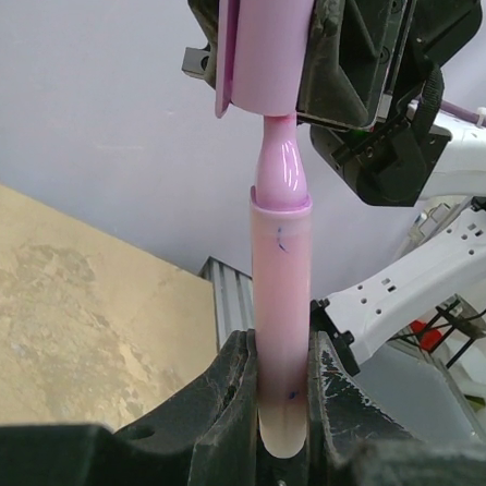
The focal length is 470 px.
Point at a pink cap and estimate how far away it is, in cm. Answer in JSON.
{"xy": [262, 51], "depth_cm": 9.1}
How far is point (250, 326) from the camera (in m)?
0.664
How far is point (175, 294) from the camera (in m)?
0.619
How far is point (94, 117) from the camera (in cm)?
57.7
